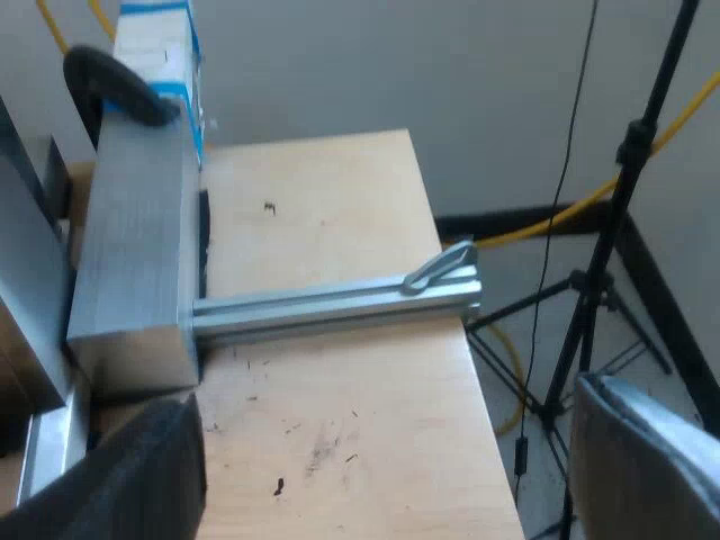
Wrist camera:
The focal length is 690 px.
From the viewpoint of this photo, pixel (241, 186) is seventy-one centimetres away.
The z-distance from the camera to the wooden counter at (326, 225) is sixty-seven centimetres.
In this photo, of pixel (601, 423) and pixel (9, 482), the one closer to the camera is pixel (601, 423).
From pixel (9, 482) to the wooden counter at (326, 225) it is thirty-five centimetres.
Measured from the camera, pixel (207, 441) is fifty-two centimetres away.
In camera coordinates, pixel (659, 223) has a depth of one hundred fifty centimetres.
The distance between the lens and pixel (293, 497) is forty-nine centimetres.
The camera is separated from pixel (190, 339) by fifty-four centimetres.
